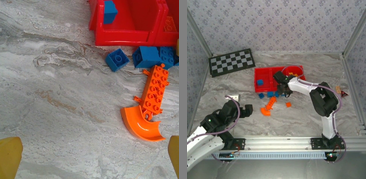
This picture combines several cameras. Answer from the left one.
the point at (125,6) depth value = 35 cm
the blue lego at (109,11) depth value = 29 cm
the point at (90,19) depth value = 29 cm
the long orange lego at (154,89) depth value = 27 cm
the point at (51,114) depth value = 24 cm
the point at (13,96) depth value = 23 cm
